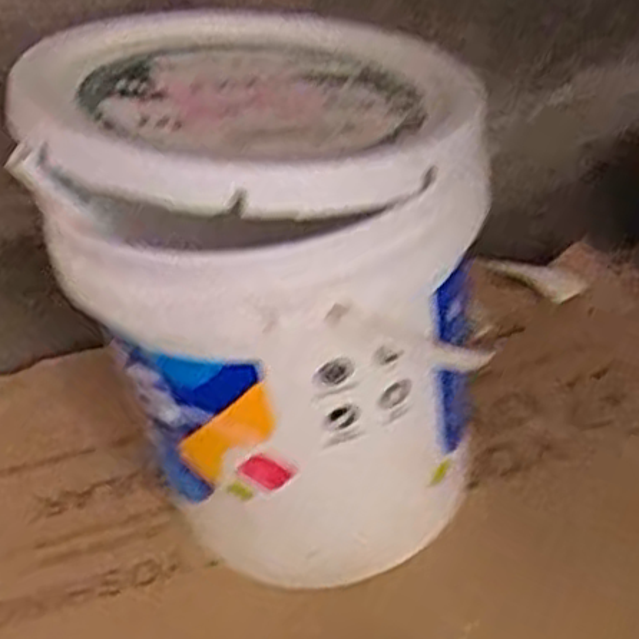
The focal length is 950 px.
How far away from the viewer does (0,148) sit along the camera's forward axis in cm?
91.7

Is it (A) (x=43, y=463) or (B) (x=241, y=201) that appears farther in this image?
(A) (x=43, y=463)

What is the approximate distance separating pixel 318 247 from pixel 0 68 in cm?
48.1

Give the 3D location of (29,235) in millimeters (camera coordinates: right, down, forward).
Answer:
(-291, -85, 965)

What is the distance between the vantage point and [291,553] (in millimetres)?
805

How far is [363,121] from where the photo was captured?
637 millimetres

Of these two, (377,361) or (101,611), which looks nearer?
(377,361)

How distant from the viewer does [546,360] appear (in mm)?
881

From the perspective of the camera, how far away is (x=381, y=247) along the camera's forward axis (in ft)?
1.86

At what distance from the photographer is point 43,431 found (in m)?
0.97

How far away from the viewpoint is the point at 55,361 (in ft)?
3.40

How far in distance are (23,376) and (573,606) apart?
61.0 cm

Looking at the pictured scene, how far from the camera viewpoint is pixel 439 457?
721mm

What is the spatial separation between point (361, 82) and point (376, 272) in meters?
0.19

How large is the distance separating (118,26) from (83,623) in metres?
0.47

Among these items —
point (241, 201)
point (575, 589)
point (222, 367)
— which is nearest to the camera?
point (241, 201)

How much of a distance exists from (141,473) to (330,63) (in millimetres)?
408

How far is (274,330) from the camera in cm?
57.8

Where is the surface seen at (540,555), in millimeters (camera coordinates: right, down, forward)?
(181, 192, 778)

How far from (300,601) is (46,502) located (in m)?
0.27

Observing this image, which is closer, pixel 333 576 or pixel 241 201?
pixel 241 201

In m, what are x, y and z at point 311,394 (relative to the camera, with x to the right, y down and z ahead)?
(-0.005, 0.048, 0.616)

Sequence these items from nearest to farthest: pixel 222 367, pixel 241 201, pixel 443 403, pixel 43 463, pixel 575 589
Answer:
pixel 241 201
pixel 222 367
pixel 443 403
pixel 575 589
pixel 43 463
